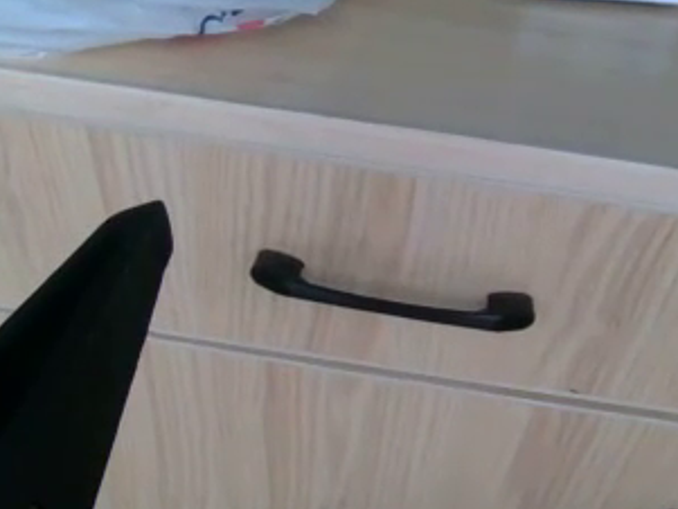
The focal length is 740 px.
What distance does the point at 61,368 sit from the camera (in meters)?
0.09

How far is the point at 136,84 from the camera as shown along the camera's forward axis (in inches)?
11.21

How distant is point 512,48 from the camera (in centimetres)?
32.7

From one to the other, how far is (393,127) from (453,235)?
56 mm

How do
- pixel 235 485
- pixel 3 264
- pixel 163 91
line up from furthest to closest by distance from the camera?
pixel 235 485, pixel 3 264, pixel 163 91

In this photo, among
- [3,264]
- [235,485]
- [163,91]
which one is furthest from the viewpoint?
[235,485]

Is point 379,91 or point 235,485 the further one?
point 235,485

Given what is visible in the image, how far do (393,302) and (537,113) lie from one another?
0.10 m

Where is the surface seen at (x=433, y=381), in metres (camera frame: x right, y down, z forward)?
(0.049, 0.064, 0.371)

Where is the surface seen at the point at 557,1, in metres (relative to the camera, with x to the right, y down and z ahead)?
(0.111, -0.128, 0.367)

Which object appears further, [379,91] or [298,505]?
[298,505]

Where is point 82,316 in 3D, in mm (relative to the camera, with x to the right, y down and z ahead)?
(-33, 8, 102)

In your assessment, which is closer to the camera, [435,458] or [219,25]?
[219,25]

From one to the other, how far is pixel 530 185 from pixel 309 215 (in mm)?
90

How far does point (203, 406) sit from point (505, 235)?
0.677 ft

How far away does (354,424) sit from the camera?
408 mm

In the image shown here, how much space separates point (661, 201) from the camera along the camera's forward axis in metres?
0.27

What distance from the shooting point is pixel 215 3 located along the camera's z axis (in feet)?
0.92

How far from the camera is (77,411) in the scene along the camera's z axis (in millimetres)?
97

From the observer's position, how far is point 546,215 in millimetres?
291

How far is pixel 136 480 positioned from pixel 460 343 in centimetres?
25.4

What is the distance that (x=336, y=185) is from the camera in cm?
29.6

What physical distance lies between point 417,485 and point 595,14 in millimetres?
280
